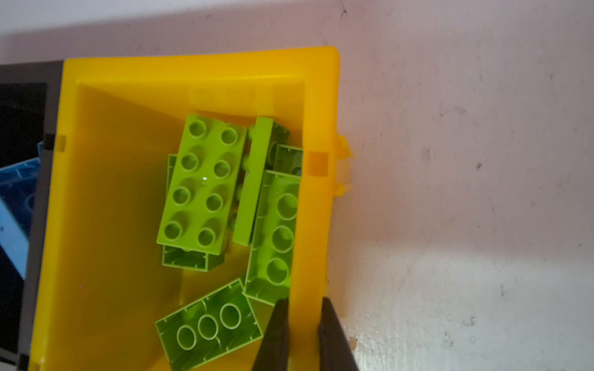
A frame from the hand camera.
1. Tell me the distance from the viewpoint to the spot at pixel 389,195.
14.3 centimetres.
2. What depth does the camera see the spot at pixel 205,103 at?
12.3 centimetres.
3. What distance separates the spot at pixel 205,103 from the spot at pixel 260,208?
5.5 centimetres.
